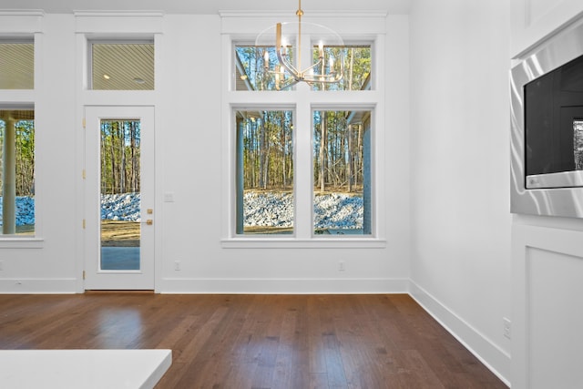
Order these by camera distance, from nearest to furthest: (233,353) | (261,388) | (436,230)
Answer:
(261,388) → (233,353) → (436,230)

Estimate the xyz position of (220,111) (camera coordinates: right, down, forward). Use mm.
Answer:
(-835, -980, 4328)

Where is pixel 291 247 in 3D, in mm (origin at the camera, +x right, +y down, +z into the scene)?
(5, 629, 4359)

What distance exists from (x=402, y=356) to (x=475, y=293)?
2.32 feet

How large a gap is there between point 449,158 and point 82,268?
4184 millimetres

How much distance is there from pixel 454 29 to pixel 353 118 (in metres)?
1.69

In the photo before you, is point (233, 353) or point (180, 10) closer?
point (233, 353)

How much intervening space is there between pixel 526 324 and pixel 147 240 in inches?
158

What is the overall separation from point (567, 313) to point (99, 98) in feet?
15.6

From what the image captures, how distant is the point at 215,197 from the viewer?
14.3ft

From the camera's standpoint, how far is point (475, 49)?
266cm

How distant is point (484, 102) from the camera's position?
8.33 ft

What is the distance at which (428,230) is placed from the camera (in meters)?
3.67

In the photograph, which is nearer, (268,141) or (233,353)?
(233,353)

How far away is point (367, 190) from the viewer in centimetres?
456

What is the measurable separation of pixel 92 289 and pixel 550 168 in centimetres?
469

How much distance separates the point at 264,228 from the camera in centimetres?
458

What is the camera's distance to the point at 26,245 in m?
4.34

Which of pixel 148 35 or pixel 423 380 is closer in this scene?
pixel 423 380

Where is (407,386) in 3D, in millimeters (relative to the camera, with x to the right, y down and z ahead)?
(684, 1131, 2154)

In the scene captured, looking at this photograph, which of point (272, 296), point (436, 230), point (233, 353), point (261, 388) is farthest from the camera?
point (272, 296)

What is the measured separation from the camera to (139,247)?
4.37m

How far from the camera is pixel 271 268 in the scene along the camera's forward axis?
14.3ft
